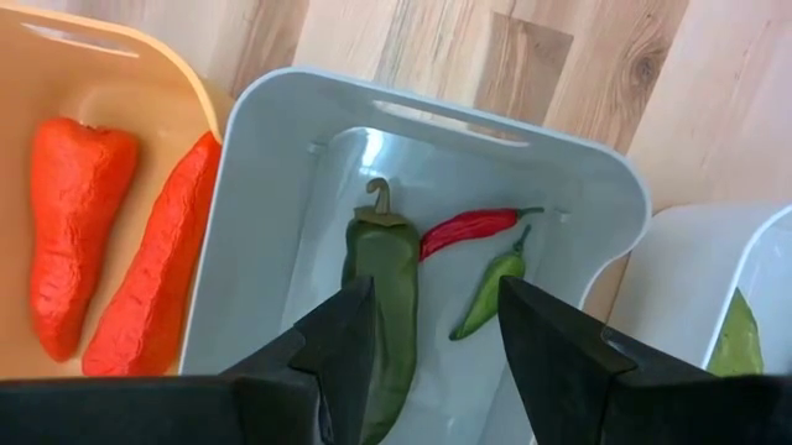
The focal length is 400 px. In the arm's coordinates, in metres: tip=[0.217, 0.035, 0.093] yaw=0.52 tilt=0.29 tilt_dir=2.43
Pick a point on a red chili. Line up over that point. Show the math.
Red chili: at (470, 228)
Spot straight below the gripper: (439, 251)
Offset right in the picture: about 0.015 m
Offset up in the picture: about 0.012 m
Picture right, in the arm's axes = (cos(yaw), sin(yaw)) = (cos(0.52), sin(0.52)) = (0.868, 0.497)
Picture up, in the arm's axes = (-sin(yaw), cos(yaw)) = (-0.497, 0.868)
Move = offset right * picture right + offset up * picture up = 0.015 * (0.868, 0.497) + 0.012 * (-0.497, 0.868) = (0.007, 0.018) m
New position = tip + move = (0.217, 0.035) + (0.007, 0.018) = (0.224, 0.053) m
Distance to move = sqrt(0.007^2 + 0.018^2) = 0.019 m
Already lined up (within 0.02 m)? 0.019 < 0.02, so yes
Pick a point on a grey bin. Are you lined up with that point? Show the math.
Grey bin: at (309, 136)
Spot straight below the gripper: (439, 251)
Offset right in the picture: about -0.061 m
Offset up in the picture: about 0.056 m
Picture right, in the arm's axes = (cos(yaw), sin(yaw)) = (cos(0.52), sin(0.52)) = (0.868, 0.497)
Picture up, in the arm's axes = (-sin(yaw), cos(yaw)) = (-0.497, 0.868)
Move = offset right * picture right + offset up * picture up = -0.061 * (0.868, 0.497) + 0.056 * (-0.497, 0.868) = (-0.081, 0.018) m
New position = tip + move = (0.217, 0.035) + (-0.081, 0.018) = (0.136, 0.053) m
Distance to move = sqrt((-0.081)^2 + 0.018^2) = 0.083 m
Lined up (within 0.02 m)? 0.083 >= 0.02, so no
